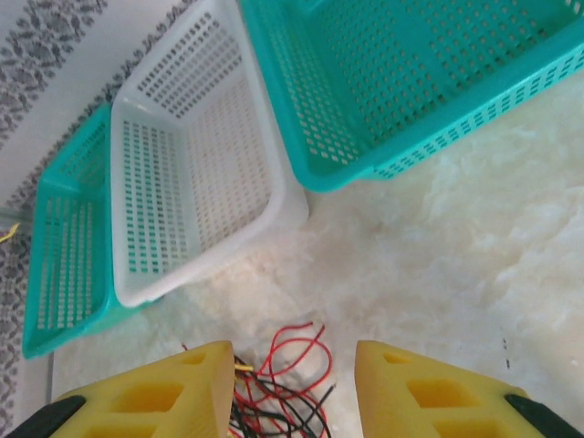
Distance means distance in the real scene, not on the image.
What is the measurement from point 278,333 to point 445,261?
0.19 m

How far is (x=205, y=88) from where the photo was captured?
0.55 metres

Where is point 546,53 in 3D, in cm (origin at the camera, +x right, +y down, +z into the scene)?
(14.3, -9.6, 20.1)

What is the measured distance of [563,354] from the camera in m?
0.25

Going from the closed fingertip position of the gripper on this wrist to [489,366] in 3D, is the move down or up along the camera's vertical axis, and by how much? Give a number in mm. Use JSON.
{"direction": "down", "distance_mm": 74}

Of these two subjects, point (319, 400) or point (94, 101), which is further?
point (94, 101)

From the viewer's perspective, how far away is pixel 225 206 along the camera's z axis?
0.48m

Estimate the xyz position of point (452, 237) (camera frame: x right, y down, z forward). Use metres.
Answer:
(0.138, 0.013, 0.309)

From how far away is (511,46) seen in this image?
310mm

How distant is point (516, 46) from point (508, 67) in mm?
133

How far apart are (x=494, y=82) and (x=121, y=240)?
423 mm

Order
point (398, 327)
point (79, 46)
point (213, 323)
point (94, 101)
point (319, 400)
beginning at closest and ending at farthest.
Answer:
1. point (398, 327)
2. point (319, 400)
3. point (213, 323)
4. point (79, 46)
5. point (94, 101)

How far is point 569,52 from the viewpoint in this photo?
19.6cm

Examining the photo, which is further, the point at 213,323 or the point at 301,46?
the point at 213,323

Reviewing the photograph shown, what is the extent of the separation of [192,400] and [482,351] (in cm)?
28.0

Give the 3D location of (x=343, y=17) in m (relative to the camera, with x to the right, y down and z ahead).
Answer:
(0.063, -0.251, 0.437)

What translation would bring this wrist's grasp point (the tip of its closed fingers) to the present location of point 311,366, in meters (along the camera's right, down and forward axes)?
(0.019, 0.110, 0.270)

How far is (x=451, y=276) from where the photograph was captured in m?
0.30

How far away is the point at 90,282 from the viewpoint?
0.65 m

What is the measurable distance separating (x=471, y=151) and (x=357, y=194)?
0.11 metres

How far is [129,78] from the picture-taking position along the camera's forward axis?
53.4cm

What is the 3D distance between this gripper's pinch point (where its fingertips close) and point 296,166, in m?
0.22

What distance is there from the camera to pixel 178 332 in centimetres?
49.9

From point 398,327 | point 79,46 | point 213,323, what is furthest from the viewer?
point 79,46

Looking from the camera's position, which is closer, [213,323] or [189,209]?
[213,323]

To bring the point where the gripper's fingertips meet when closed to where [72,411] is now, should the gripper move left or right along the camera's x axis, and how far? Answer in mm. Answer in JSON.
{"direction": "left", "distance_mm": 37}

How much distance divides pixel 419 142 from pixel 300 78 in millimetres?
181
